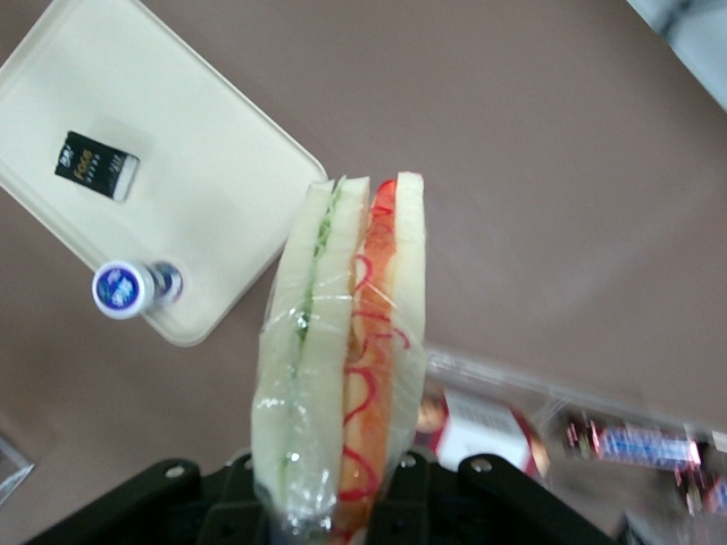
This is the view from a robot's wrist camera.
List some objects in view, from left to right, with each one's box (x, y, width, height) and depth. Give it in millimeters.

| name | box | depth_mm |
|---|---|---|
| white tray | [0, 0, 326, 346] | 498 |
| black eraser | [55, 132, 85, 69] | 466 |
| small bottle | [92, 261, 91, 59] | 427 |
| red white package | [415, 389, 134, 88] | 385 |
| clear plastic bin | [427, 346, 300, 199] | 485 |

